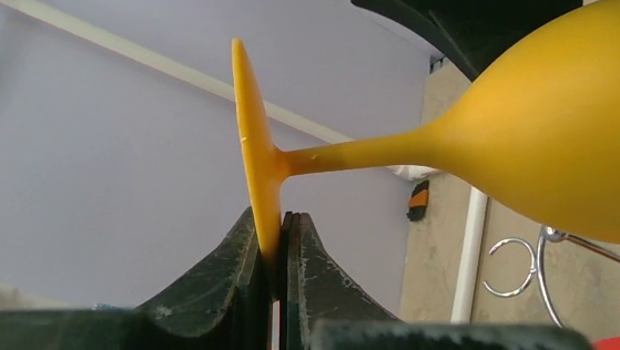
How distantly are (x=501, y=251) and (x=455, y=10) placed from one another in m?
0.56

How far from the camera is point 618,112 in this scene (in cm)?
11.7

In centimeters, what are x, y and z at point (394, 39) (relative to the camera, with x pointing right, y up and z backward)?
(18.0, 29.2, -100.9)

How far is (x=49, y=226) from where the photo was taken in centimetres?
61.7

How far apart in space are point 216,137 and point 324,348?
0.74m

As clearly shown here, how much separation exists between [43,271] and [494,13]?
0.61m

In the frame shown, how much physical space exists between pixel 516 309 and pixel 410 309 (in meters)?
0.21

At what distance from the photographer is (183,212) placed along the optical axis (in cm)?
70.4

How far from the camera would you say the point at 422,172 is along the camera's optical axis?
2.922 ft

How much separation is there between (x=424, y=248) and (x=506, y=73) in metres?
0.73

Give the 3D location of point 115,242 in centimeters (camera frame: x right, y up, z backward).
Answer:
(-26.4, -9.0, -65.1)

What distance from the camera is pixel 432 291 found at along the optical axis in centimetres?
78.0

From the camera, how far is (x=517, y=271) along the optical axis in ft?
2.15

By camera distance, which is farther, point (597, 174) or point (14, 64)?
point (14, 64)

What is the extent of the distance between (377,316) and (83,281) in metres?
0.63

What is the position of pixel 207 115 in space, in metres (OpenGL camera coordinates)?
(-0.164, 0.096, -0.761)

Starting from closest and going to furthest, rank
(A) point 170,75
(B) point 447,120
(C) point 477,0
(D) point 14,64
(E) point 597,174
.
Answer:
(E) point 597,174, (B) point 447,120, (C) point 477,0, (D) point 14,64, (A) point 170,75

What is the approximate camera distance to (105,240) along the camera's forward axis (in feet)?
2.12

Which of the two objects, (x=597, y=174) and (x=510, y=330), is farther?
(x=597, y=174)

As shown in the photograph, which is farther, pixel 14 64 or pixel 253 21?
pixel 253 21

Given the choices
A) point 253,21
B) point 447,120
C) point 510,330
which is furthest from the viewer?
point 253,21

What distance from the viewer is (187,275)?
96 millimetres

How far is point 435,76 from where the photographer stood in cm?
99.4
